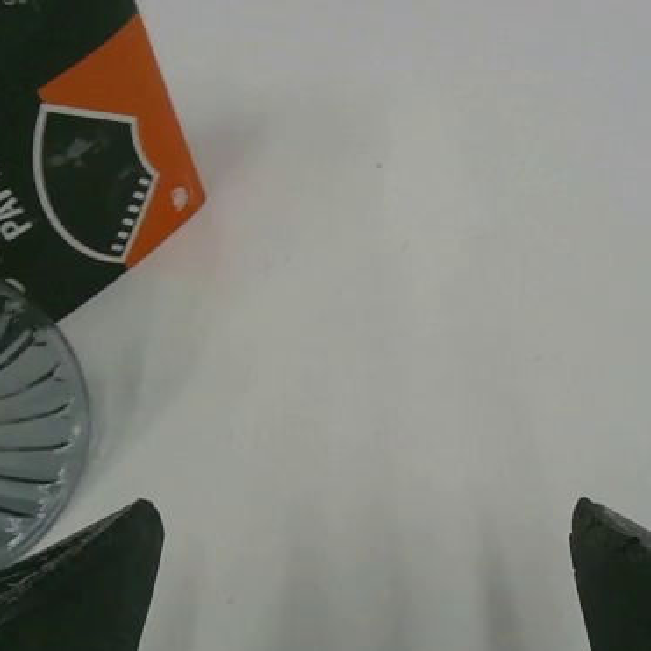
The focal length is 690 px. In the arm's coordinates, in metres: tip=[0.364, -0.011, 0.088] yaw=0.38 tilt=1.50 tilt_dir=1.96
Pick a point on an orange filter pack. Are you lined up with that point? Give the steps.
Orange filter pack: pixel (34, 158)
Going straight down, the gripper lands at: (391, 634)
Offset right in the image ≈ -0.120 m
Offset up in the image ≈ 0.147 m
Image right, in the arm's axes = (cos(yaw), sin(yaw)) = (cos(0.38), sin(0.38)) = (0.929, 0.371)
Image up, in the arm's axes = (-sin(yaw), cos(yaw)) = (-0.371, 0.929)
Move = offset right · image right + offset up · image up = -0.120 · (0.929, 0.371) + 0.147 · (-0.371, 0.929) = (-0.166, 0.092) m
Target = tip + move = (0.364, -0.011) + (-0.166, 0.092) = (0.198, 0.081) m
Length of the move = √((-0.166)² + 0.092²) = 0.190 m
Lined up (within 0.02 m)? 0.190 ≥ 0.02, so no
